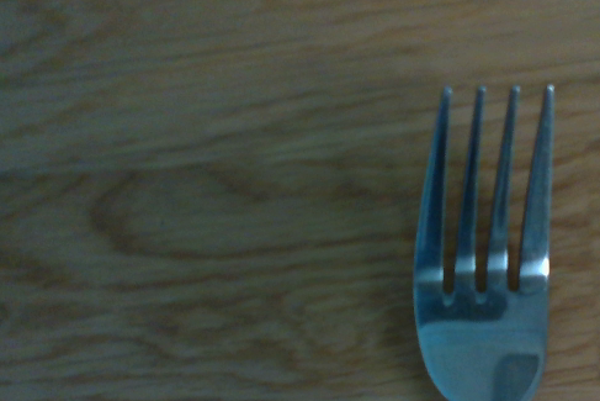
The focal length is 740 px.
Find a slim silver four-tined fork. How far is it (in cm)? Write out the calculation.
Position in the image: (483, 320)
Edges: (417, 329), (548, 332)
Size in the image = √((548 - 417)² + (332 - 329)²) = 131 px
True size ≈ 2.6 cm
Depth = focal length × true size / size in the image = 740 × 2.6 / 131 = 14.7 cm
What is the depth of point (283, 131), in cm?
16.1
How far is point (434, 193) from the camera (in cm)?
15.5
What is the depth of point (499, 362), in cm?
14.6
